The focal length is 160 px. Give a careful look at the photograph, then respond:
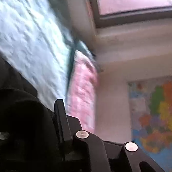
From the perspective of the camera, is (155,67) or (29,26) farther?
(155,67)

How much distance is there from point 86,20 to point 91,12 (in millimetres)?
66

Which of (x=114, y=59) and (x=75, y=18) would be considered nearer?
(x=75, y=18)

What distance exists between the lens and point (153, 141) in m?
1.179

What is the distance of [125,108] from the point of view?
1318 millimetres

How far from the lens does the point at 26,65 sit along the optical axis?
0.563 meters

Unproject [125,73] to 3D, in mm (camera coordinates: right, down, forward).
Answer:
(359, -105, 1387)

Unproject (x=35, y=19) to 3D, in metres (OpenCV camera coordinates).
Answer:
(-0.221, -0.295, 0.641)

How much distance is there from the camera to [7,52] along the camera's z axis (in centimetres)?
44.3

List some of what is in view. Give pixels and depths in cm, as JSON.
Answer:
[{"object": "wall map", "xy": [164, 118], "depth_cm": 123.0}, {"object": "pink pillow", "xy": [82, 89], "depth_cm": 108.8}]

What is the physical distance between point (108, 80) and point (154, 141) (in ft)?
2.212

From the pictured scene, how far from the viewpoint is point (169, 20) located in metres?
1.260

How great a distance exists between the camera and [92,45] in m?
1.363

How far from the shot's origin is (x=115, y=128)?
4.159 feet

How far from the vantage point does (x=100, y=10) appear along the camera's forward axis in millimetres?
1225

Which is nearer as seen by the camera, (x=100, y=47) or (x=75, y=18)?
(x=75, y=18)

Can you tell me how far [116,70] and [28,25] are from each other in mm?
943

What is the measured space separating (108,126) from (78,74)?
51.4 centimetres
